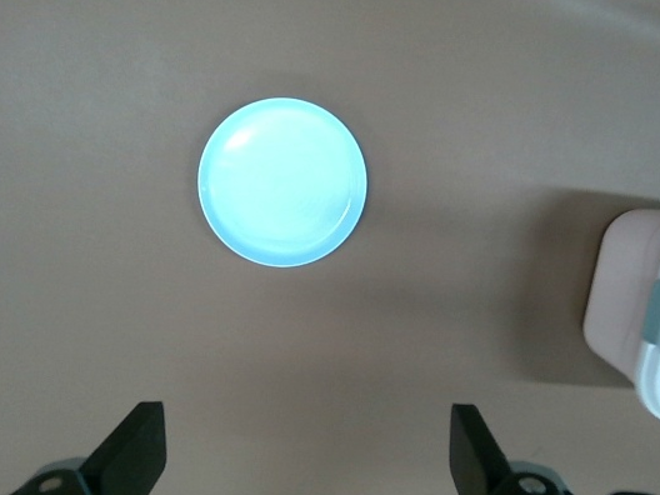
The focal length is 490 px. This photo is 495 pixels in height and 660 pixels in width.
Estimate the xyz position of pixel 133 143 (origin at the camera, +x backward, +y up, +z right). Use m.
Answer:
(-0.529, 0.114, -0.214)

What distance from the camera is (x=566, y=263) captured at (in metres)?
0.611

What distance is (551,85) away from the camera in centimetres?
56.7

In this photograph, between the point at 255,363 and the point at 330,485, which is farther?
the point at 330,485

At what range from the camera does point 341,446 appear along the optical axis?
24.52 inches

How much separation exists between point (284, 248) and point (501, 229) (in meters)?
0.267

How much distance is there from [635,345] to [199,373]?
0.491 meters

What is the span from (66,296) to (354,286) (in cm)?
33.0

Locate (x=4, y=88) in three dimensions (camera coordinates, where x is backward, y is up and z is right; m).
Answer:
(-0.506, 0.166, -0.339)

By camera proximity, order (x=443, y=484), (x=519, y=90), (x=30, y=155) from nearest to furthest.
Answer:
(x=30, y=155) < (x=519, y=90) < (x=443, y=484)

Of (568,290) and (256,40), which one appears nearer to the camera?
(256,40)

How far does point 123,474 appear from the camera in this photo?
4.88 inches

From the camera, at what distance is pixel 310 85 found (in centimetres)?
53.9

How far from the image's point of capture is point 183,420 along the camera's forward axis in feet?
1.945

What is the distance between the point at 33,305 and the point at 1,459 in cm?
19.6

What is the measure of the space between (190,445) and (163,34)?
47.9 cm

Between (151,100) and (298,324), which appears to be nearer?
(151,100)

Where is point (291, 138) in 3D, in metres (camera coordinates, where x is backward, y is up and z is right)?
(-0.540, 0.122, -0.042)

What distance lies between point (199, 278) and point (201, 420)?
180mm

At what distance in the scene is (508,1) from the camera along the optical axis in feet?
1.787

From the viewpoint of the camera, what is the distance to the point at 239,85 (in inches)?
20.89

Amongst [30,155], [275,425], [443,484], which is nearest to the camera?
[30,155]

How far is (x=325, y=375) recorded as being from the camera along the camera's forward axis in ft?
1.977
